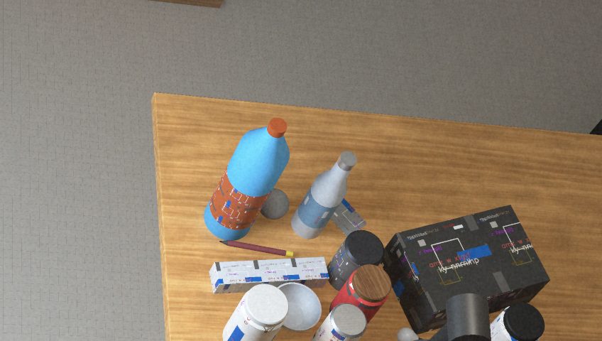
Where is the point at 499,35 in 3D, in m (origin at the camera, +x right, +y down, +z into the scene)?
(0.590, -0.402, 4.427)

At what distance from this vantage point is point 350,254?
8.487 ft

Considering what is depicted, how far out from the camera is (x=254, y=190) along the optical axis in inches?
98.94

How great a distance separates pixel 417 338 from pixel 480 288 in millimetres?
145

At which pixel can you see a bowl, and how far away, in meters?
(301, 307), 2.623 meters

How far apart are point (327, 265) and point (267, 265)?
5.35 inches

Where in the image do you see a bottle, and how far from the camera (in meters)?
(248, 181), 2.497 meters

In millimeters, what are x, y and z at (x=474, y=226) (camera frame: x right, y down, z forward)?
(318, 103, 2725)

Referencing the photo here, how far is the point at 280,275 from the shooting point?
260.4 centimetres

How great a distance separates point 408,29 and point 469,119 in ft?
1.087

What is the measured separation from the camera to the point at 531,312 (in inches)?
102.31

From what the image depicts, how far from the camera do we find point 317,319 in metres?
2.583

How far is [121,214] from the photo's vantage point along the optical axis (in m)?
3.693

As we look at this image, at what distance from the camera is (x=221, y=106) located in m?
2.807

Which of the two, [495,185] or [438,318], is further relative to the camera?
[495,185]

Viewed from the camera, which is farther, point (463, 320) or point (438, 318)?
point (438, 318)

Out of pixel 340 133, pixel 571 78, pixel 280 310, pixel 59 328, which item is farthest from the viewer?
pixel 571 78

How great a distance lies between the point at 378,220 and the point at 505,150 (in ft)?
1.142

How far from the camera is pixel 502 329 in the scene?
258.4 centimetres
